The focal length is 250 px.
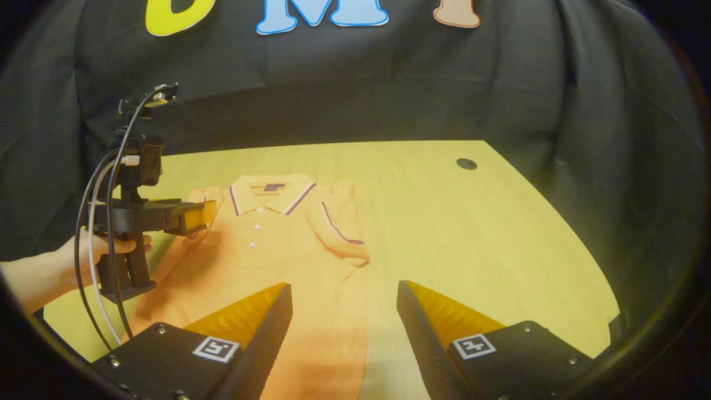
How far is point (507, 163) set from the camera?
0.565 meters

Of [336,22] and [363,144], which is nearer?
[336,22]

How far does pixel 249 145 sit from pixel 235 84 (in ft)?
0.666

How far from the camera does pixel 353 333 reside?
9.93 inches

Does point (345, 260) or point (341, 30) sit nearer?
point (345, 260)

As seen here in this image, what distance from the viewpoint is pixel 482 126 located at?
637 mm

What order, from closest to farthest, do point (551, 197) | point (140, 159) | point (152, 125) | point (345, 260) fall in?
point (140, 159)
point (345, 260)
point (152, 125)
point (551, 197)

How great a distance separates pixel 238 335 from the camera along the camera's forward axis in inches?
3.27

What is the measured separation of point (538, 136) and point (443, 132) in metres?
0.373

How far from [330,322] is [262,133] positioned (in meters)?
0.554

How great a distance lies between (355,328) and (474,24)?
2.571 ft

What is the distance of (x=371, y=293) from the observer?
30.0cm

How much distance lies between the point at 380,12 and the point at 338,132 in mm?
387

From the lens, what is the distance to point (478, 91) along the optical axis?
56.5 cm

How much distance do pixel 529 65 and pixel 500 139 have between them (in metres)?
0.298

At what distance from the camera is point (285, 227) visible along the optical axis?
0.391m

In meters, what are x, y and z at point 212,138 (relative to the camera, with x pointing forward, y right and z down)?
(0.598, -0.416, -0.198)

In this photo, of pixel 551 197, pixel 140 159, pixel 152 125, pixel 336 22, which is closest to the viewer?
pixel 140 159

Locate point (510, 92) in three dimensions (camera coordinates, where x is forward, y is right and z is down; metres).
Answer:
(0.553, 0.471, -0.350)

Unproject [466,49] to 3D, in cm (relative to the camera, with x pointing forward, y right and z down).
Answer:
(48.3, 30.5, -44.4)

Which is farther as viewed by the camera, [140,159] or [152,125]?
[152,125]

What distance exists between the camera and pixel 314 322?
0.862ft

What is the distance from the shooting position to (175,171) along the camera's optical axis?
1.737 ft
